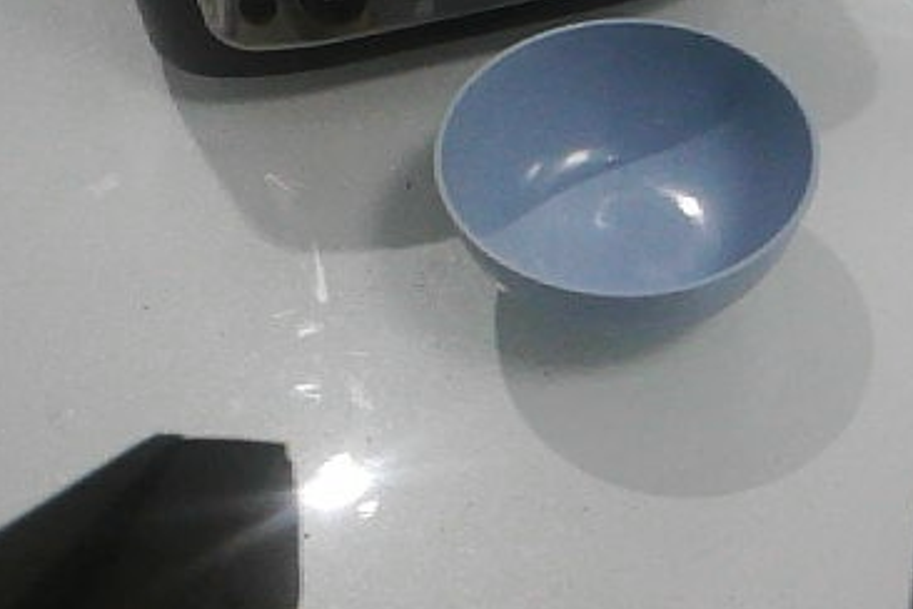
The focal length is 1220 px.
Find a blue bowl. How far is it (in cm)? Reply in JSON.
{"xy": [627, 165], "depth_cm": 49.1}
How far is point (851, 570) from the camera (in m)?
0.389
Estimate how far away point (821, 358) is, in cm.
44.0
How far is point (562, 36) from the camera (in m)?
0.466
